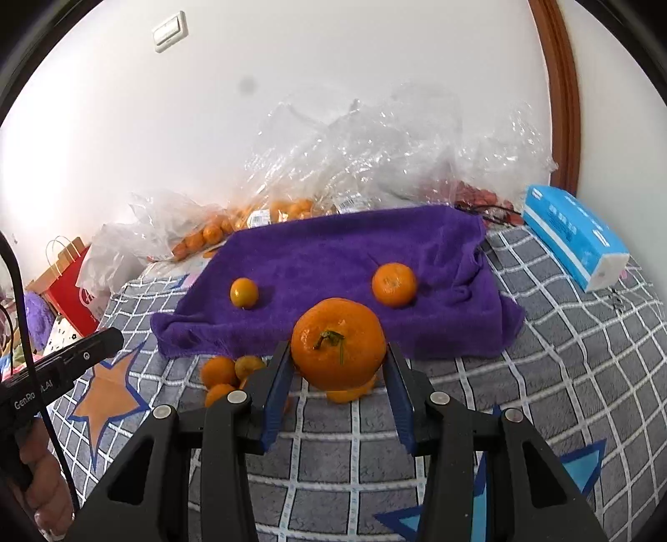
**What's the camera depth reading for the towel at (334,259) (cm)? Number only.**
32.5

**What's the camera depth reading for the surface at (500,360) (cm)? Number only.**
17.0

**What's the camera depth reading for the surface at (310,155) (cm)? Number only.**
39.7

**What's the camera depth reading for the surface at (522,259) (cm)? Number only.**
25.0

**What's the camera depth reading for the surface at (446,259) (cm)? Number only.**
26.5

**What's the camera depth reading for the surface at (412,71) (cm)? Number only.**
33.0

